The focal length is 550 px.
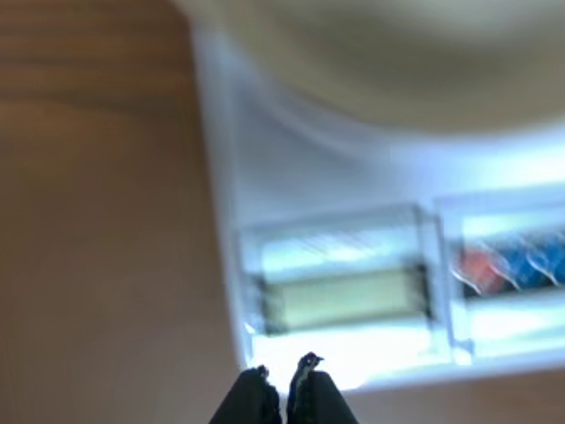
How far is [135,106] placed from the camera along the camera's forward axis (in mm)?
223

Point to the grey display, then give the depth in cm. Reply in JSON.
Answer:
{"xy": [343, 298], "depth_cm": 19.8}

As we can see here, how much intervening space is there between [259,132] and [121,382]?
0.370 feet

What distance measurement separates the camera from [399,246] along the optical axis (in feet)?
0.65

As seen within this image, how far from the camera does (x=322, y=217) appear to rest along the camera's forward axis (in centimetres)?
19.7

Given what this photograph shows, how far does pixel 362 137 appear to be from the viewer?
196 millimetres

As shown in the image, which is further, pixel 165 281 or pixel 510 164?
pixel 165 281

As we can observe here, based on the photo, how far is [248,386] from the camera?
0.276 feet

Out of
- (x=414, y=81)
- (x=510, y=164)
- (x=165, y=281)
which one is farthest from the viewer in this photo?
(x=165, y=281)

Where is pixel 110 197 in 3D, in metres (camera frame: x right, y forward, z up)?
(-0.069, 0.221, 0.006)

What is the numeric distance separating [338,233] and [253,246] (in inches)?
1.23

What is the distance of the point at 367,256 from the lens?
197 millimetres

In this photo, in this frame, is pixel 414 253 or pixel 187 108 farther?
pixel 187 108

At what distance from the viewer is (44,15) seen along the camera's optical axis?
22.6 centimetres

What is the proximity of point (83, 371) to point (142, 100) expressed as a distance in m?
0.11

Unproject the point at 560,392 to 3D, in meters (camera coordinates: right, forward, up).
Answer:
(0.109, 0.212, -0.071)

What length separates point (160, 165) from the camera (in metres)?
0.22

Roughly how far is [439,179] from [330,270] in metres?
0.05
